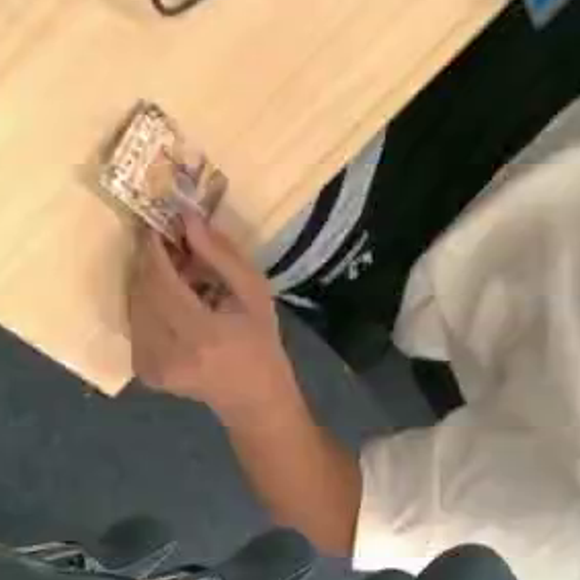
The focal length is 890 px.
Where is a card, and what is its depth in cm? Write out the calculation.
Location: (164, 177)
Endpoints: (134, 211), (190, 140)
Span in the image = √((190 − 134)² + (211 − 140)²) = 90 px
Real span ≈ 5.1 cm
Depth = focal length × real span / span in the image = 890 × 5.1 / 90 = 50.4 cm
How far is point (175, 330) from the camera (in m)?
0.514
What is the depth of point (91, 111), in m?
0.464
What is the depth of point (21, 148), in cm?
45.4
